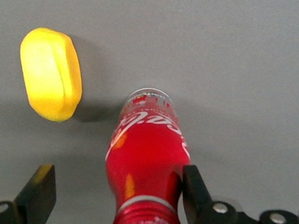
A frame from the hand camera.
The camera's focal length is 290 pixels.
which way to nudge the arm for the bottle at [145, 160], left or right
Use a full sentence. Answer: Relative to the gripper, the bottle at [145, 160] is on the right.
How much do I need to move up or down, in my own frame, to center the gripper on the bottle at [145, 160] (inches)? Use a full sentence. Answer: The up/down offset of the bottle at [145, 160] from the tool axis, in the gripper's own frame, is 0.6 in up.
